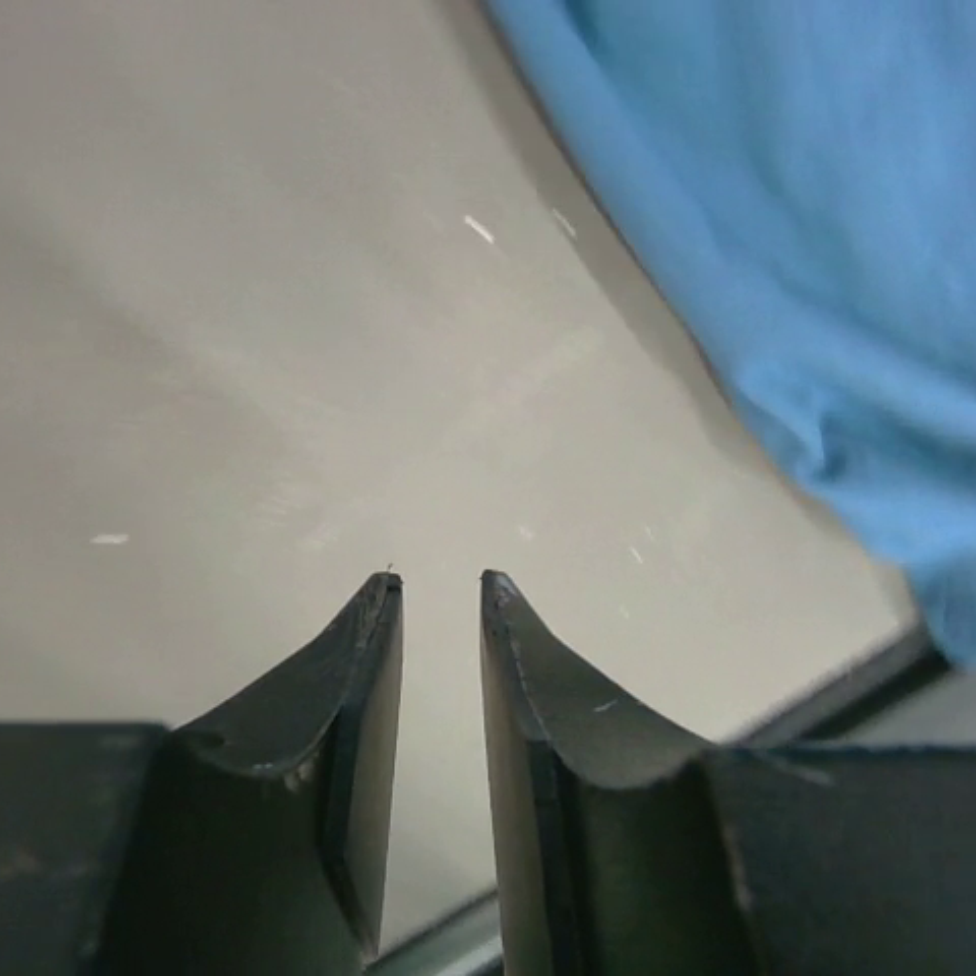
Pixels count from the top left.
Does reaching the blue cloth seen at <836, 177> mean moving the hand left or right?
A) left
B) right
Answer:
B
